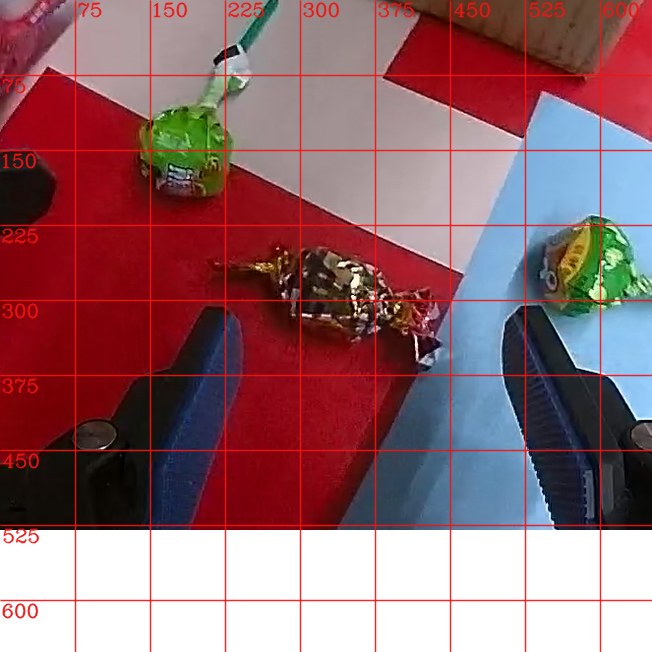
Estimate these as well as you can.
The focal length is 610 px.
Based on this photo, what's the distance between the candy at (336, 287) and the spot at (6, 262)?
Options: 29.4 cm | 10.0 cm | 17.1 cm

10.0 cm

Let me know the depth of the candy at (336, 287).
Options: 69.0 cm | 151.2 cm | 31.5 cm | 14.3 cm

14.3 cm

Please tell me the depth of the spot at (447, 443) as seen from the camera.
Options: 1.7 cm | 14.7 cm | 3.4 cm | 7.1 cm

14.7 cm

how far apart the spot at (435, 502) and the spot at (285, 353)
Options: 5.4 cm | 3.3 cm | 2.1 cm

5.4 cm

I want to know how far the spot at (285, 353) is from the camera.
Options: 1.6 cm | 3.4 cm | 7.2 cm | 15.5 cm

15.5 cm

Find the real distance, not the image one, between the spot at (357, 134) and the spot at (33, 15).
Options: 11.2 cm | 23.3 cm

11.2 cm

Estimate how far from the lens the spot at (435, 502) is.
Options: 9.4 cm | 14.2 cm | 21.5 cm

14.2 cm

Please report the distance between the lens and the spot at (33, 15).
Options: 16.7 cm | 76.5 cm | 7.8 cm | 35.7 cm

16.7 cm

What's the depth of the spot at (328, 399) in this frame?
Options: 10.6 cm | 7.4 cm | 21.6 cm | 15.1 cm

15.1 cm

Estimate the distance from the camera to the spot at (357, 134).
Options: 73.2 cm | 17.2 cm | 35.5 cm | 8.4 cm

17.2 cm

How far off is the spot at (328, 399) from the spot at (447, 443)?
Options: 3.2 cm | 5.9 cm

3.2 cm

